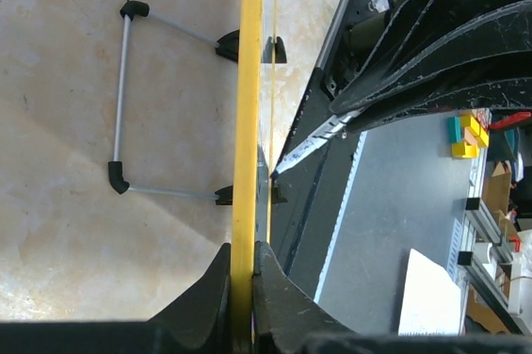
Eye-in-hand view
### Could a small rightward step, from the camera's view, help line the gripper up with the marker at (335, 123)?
yes

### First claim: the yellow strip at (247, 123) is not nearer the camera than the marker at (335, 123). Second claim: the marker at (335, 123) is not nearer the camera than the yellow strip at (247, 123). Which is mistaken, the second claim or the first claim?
the first claim

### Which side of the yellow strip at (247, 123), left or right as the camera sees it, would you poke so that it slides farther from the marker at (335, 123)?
right

